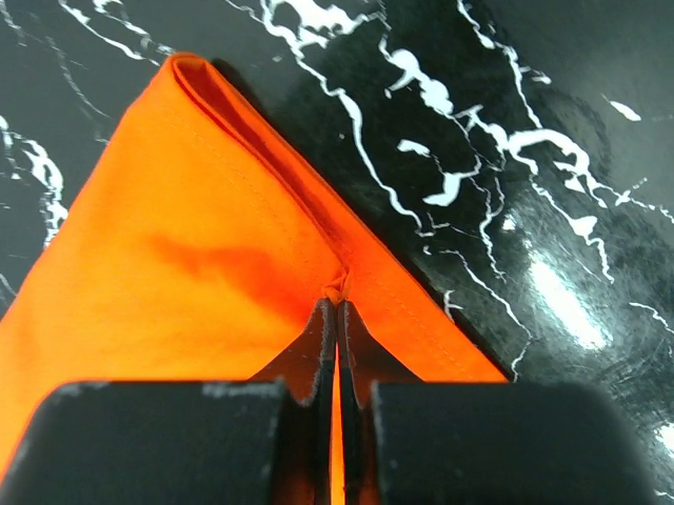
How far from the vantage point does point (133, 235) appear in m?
0.199

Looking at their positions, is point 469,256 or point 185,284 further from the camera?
point 185,284

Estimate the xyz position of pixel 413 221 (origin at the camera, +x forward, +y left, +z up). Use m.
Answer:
(0.165, -0.029, 0.014)

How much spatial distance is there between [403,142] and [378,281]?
0.057m

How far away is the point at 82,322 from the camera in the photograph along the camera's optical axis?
0.227 m

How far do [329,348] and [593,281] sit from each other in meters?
0.112

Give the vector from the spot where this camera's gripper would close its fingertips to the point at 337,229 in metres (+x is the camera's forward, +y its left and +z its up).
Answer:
(0.022, 0.000, 0.031)

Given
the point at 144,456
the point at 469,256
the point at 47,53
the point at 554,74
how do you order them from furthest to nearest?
1. the point at 47,53
2. the point at 469,256
3. the point at 554,74
4. the point at 144,456

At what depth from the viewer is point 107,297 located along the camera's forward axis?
21.6 cm

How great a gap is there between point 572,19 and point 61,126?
22.2 cm

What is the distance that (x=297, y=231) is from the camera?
0.176 meters

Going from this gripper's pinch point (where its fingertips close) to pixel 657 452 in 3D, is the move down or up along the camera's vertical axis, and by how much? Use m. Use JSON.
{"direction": "down", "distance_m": 0.061}

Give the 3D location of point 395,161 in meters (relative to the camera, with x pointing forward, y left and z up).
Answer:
(0.159, -0.021, 0.037)

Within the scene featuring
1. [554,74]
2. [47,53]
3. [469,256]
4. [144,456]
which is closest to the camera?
[144,456]

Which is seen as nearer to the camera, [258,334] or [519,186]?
[519,186]

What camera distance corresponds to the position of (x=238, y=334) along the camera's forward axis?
19.8 cm

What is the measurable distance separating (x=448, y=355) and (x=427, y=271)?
0.124ft

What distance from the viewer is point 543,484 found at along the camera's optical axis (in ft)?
0.096

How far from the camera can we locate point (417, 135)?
15.4 cm

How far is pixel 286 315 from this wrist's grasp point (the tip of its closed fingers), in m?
0.046

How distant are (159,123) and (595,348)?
7.96 inches

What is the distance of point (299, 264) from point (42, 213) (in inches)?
6.03

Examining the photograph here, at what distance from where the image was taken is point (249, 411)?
3.3cm

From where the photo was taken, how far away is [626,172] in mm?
138

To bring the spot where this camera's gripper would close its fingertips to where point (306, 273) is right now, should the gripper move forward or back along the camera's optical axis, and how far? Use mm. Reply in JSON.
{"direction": "forward", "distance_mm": 32}

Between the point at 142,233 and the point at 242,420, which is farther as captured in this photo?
the point at 142,233

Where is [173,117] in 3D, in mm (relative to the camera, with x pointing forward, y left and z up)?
(174, 71, 59)
